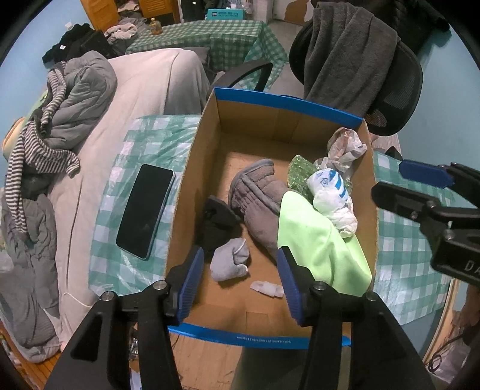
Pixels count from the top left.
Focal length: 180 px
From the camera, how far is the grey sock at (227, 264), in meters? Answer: 0.225 meters
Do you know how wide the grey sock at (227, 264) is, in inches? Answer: 2.1 inches
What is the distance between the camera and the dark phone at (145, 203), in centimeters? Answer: 28.8 centimeters
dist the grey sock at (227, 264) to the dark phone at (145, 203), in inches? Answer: 6.9 inches
